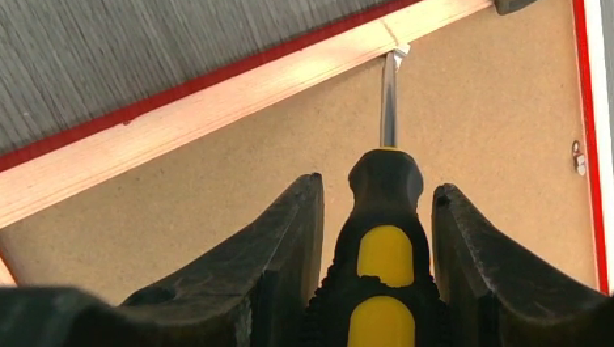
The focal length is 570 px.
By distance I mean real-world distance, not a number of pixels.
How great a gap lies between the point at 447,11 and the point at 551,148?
0.131 meters

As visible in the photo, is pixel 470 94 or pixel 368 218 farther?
pixel 470 94

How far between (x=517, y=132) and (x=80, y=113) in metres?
0.226

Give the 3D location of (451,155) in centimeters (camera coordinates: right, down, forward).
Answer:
(7.5, -1.0, 28.9)

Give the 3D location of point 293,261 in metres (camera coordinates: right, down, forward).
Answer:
(-0.002, 0.017, 0.111)

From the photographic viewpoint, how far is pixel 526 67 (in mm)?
304

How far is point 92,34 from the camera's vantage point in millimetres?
199

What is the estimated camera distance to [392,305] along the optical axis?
0.342 ft

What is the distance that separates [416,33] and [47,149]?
15.5cm

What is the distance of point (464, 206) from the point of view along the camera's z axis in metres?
0.122

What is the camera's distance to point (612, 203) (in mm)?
388

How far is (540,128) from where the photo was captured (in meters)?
0.323

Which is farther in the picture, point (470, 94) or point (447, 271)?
point (470, 94)

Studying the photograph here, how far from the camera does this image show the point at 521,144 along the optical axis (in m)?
0.318

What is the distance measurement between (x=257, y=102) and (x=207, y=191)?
4.1cm

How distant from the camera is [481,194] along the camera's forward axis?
308mm

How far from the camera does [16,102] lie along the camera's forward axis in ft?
0.635

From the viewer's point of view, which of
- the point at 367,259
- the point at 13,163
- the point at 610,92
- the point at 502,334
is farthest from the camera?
the point at 610,92

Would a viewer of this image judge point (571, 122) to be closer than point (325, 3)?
No

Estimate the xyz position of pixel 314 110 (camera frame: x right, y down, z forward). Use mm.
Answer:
(4, -27, 244)

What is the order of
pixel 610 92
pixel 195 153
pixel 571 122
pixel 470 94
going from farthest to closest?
1. pixel 610 92
2. pixel 571 122
3. pixel 470 94
4. pixel 195 153

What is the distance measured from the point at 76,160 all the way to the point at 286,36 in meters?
0.093

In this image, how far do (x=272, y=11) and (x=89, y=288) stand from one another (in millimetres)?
123
